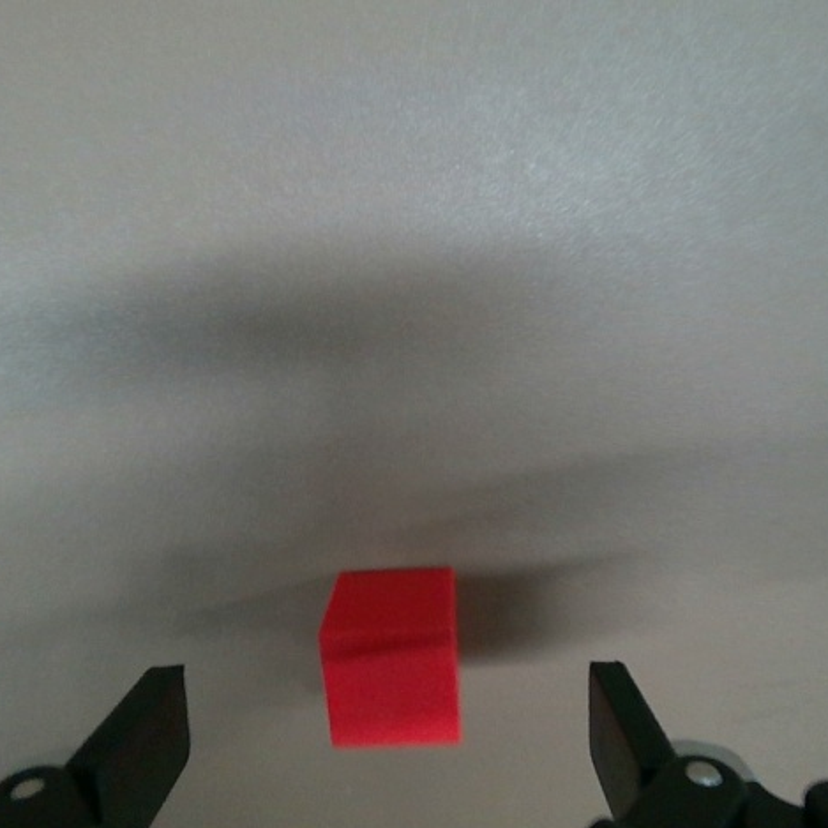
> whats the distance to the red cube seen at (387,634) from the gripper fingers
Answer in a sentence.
The gap between the jaw tips and the red cube seen at (387,634) is about 11 mm.
